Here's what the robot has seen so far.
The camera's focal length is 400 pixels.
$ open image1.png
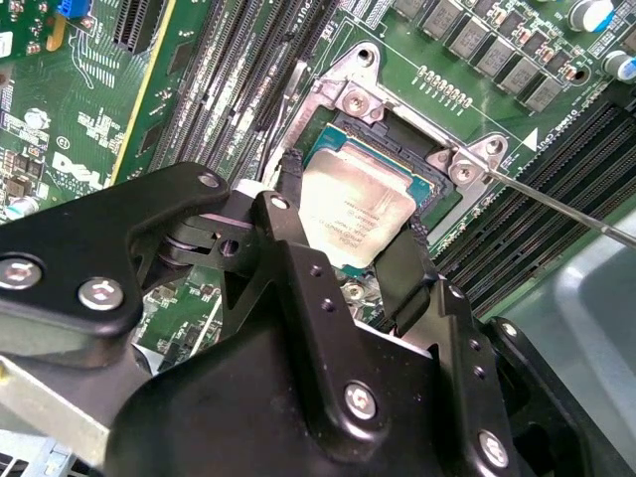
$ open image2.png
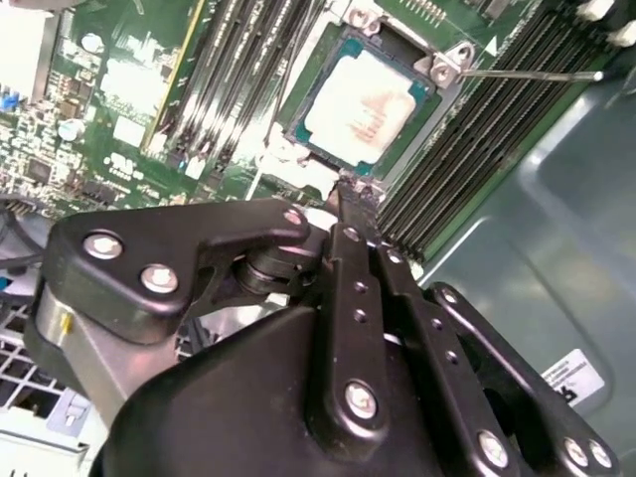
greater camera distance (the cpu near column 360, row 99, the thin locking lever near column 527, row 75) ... the cpu
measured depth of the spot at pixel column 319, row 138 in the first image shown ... 5.4 in
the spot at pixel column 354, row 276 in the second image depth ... 3.8 in
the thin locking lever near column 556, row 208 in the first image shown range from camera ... 4.4 in
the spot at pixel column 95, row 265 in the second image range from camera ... 2.6 in
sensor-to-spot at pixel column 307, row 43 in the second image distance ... 7.0 in
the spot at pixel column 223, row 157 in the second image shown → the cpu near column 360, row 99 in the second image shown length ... 3.0 in
